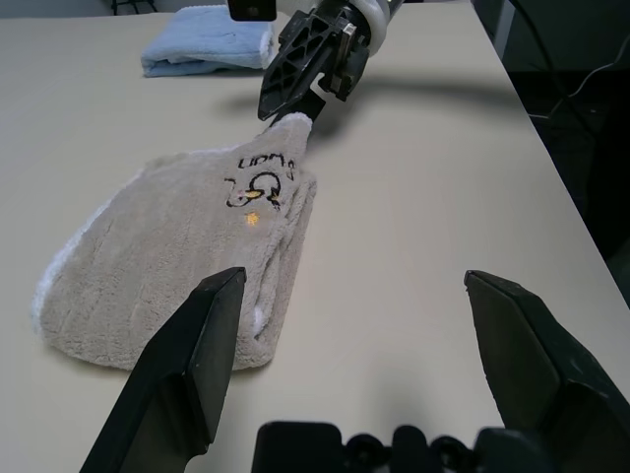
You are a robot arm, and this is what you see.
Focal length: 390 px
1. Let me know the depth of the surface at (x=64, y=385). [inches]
7.2 inches
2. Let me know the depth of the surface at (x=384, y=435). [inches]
6.4 inches
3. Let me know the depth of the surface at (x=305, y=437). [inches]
2.4 inches
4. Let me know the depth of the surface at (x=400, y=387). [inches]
7.0 inches
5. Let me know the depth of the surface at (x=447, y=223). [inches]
10.0 inches
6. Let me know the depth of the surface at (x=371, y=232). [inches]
9.9 inches
